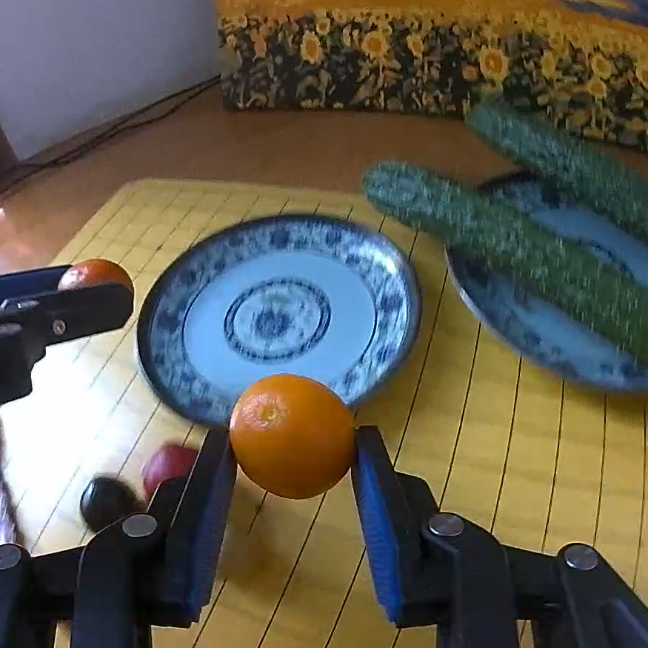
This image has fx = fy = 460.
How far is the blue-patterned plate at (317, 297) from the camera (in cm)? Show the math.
Actual size ≈ 14.6 cm
Edge pixels: (138, 336), (418, 295)
Apparent size = sqrt((418 - 138)^2 + (336 - 295)^2) = 283 px
Depth = focal length * actual size / apparent size = 460 * 14.6 / 283 = 23.7 cm
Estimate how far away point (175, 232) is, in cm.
31.1
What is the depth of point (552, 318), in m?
0.209
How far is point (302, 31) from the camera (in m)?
0.375
